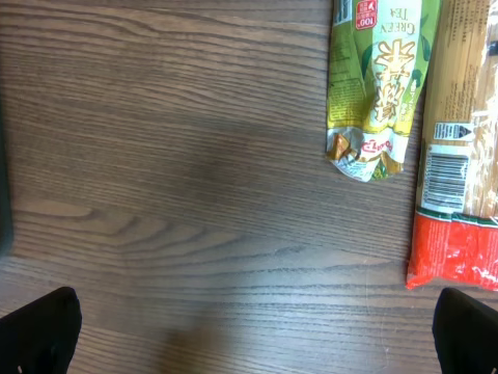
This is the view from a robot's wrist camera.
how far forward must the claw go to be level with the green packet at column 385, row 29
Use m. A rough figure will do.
0.14 m
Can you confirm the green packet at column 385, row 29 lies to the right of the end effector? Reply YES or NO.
YES
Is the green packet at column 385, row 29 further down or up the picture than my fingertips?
up
